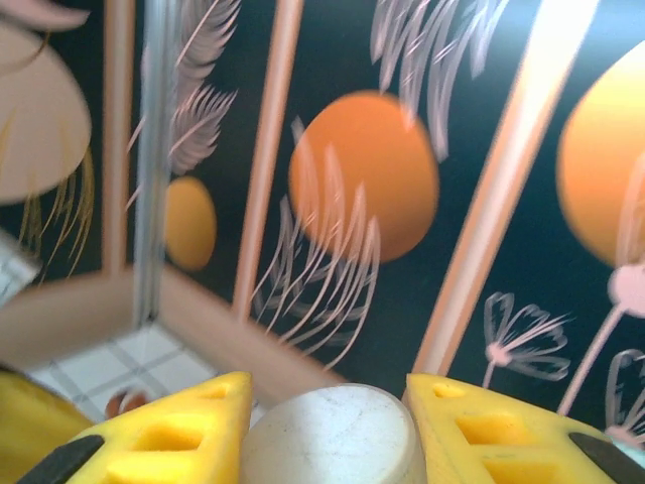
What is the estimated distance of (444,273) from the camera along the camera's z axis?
502mm

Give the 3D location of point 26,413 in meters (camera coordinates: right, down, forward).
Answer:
(-0.138, 0.078, 0.185)

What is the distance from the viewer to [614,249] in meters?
0.396

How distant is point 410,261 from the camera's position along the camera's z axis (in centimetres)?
52.6

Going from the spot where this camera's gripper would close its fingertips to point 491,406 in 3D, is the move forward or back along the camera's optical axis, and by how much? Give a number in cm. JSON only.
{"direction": "back", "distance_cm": 2.2}

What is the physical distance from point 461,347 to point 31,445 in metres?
0.452

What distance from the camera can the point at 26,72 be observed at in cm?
57.2

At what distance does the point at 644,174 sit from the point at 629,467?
0.424 m

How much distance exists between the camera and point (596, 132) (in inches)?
15.23

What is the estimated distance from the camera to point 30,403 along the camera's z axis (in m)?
0.187

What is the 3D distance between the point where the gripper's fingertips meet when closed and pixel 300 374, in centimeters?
61.7

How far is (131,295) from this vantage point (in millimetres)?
858

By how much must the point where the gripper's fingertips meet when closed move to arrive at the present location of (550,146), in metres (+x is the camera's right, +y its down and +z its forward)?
(0.235, -0.138, 0.317)

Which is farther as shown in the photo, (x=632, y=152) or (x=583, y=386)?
(x=583, y=386)

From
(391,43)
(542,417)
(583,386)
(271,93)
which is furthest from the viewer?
(271,93)

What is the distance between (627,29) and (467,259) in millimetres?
266

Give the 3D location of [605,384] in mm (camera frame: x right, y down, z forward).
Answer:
(304, 149, 423)

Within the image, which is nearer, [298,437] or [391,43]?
[298,437]

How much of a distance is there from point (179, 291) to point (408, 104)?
599 millimetres

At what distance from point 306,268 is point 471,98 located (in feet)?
1.094

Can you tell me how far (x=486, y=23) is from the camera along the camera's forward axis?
423mm

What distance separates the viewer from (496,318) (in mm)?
475

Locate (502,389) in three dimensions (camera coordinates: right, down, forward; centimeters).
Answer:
(22.2, 17.7, 48.7)

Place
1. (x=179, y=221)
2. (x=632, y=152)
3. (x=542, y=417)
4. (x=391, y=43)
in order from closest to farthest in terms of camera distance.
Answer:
(x=542, y=417) → (x=632, y=152) → (x=391, y=43) → (x=179, y=221)

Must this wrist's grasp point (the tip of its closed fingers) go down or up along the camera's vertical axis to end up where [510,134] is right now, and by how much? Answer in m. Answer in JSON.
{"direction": "up", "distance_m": 0.156}

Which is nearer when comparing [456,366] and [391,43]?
[391,43]
